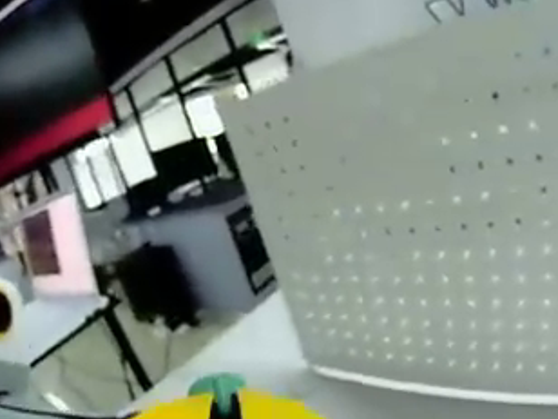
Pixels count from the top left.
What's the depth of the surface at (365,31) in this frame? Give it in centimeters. 243.6
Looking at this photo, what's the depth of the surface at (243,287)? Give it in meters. 2.533
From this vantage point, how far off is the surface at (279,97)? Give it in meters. 0.379
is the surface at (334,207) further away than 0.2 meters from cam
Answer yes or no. Yes
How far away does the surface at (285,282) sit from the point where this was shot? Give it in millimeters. 477
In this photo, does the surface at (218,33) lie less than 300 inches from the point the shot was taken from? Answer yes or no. Yes
